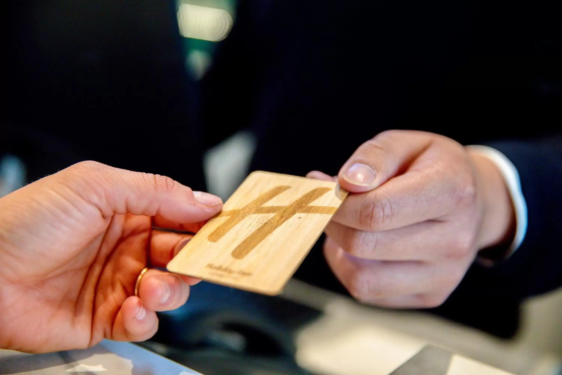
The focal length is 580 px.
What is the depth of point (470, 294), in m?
0.404
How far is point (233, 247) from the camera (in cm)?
27.2
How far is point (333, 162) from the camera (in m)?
0.444
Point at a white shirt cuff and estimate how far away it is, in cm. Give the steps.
Pixel: (512, 189)
Opposite edges: (494, 148), (524, 237)
Size in the image = √((524 − 494)² + (237 − 148)²) = 94 px
Real size ≈ 5.5 cm
Depth = focal length × real size / size in the image = 580 × 5.5 / 94 = 33.9 cm
